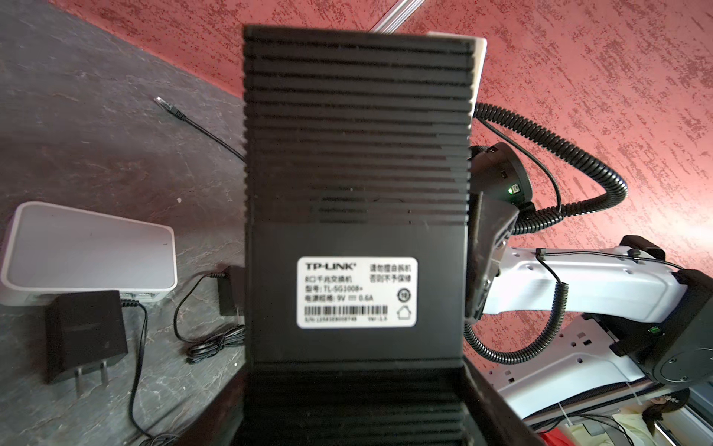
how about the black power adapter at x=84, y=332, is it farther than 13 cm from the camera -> Yes
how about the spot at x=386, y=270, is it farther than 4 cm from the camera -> Yes
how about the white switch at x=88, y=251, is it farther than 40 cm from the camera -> No
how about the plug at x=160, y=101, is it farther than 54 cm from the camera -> No
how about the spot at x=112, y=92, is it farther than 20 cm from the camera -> Yes
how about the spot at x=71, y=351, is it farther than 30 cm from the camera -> No
